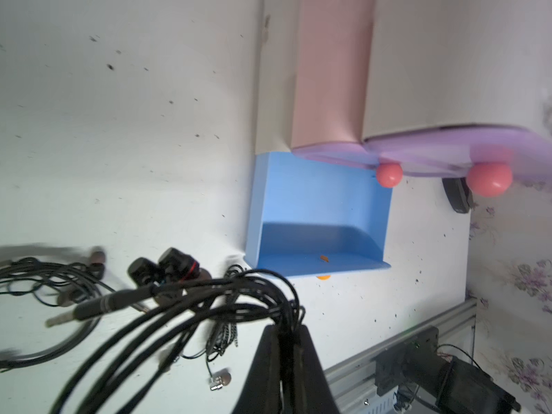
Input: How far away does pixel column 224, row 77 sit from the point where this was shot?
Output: ~24.8 centimetres.
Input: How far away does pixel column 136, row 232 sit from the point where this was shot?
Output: ~22.3 centimetres.
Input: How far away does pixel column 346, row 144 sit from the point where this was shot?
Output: ~15.0 centimetres.
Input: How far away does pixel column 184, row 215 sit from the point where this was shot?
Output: ~24.1 centimetres.
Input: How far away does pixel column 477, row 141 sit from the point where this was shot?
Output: ~9.9 centimetres.
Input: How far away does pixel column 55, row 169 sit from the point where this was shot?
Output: ~19.4 centimetres.
